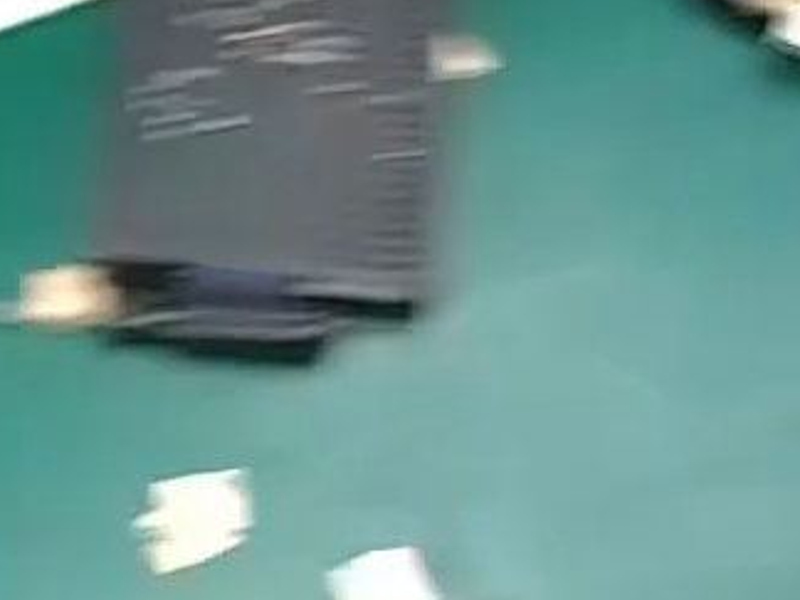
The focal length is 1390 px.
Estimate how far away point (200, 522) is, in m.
0.338
